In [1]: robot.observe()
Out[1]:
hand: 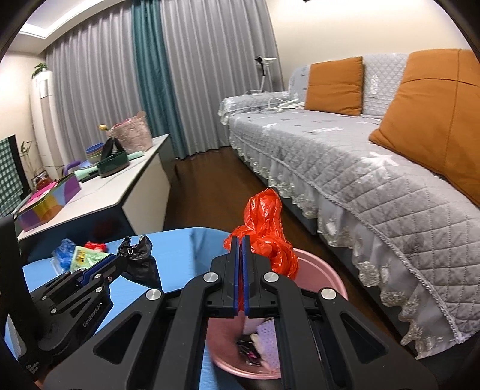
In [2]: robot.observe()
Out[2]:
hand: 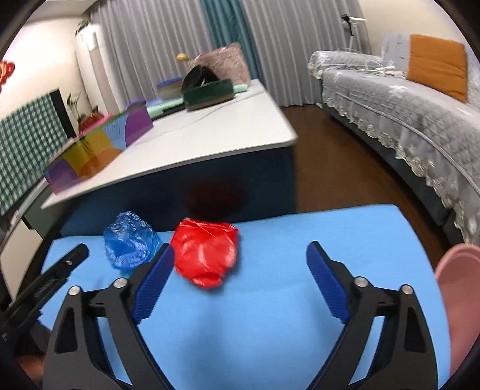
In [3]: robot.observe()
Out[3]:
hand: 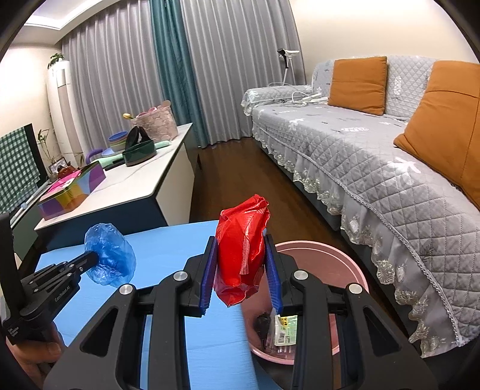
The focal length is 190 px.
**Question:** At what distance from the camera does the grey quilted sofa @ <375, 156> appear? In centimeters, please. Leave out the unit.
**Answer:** 35.1

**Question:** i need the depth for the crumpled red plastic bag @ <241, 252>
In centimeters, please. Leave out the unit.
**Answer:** 9.9

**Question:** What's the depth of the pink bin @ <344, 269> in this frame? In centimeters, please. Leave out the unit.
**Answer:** 29.8

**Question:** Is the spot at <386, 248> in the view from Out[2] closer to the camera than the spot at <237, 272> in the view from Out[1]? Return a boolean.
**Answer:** false

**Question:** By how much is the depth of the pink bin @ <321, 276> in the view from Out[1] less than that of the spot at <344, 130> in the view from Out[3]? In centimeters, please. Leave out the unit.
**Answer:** 23.0

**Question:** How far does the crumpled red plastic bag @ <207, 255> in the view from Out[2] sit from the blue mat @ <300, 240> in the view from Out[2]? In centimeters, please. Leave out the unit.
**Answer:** 9.5

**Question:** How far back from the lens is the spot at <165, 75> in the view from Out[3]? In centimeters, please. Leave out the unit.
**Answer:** 161.1

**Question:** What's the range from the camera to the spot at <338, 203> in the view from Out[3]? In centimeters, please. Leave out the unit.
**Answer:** 54.5

